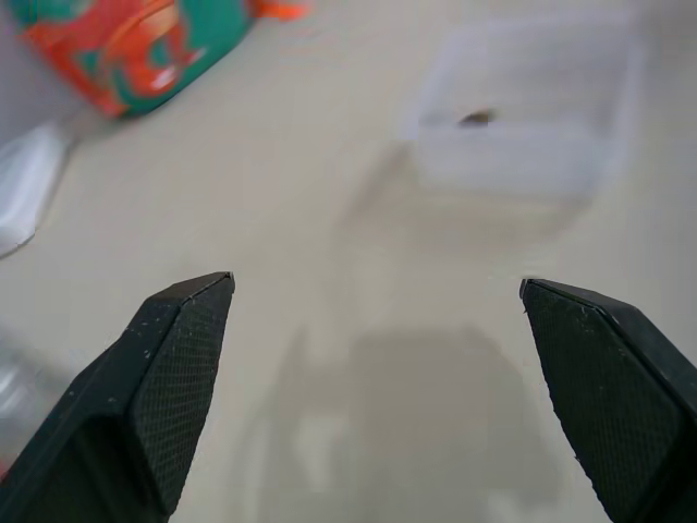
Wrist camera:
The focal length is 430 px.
Question: Distance of the surface at (515, 500) relative to the surface at (293, 367), in inches? Return JSON.
Answer: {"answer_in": 4.9}

Question: distance from camera to the surface at (636, 375), in inches? Return JSON.
Answer: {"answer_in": 2.6}

Question: From the camera, how far is the surface at (163, 293), in inches? Return JSON.
Answer: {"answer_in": 3.2}

Question: camera to the surface at (515, 500) distance pls
In inches, please. Return JSON.
Answer: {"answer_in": 5.2}

Question: Hey, which is nearer the camera, the surface at (288, 363) or the surface at (146, 29)? Return JSON.
Answer: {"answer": "surface at (288, 363)"}

Question: How much distance separates the camera from the surface at (293, 367), in inches? Return JSON.
Answer: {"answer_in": 8.8}

Question: Camera distance of the surface at (129, 474), in inches? Return JSON.
Answer: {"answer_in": 2.5}

Question: Using depth, how far is the surface at (129, 474) from the surface at (288, 363), in inches? Return JSON.
Answer: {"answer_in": 6.5}

